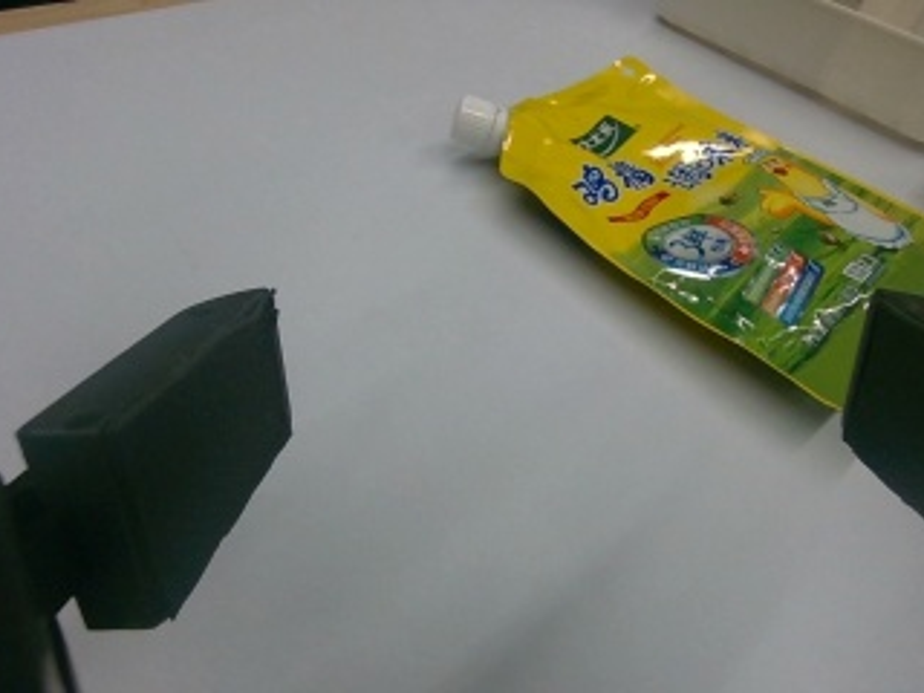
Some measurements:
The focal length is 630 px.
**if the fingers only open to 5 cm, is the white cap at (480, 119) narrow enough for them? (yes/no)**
yes

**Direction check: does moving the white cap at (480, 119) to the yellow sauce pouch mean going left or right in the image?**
right

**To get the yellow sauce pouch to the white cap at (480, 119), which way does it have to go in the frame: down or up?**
up

